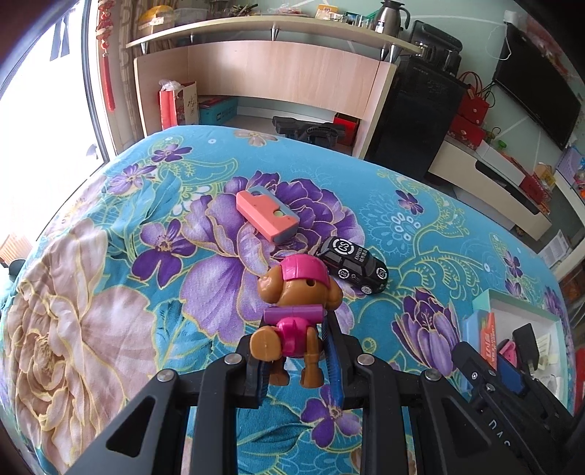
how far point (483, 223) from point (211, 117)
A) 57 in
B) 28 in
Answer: A
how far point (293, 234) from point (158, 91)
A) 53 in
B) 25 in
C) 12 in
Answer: A
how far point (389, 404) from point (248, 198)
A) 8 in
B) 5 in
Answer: A
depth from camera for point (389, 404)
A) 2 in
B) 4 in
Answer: A
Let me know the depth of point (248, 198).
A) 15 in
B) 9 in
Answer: B
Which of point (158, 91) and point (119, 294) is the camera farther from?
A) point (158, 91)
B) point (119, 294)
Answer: A
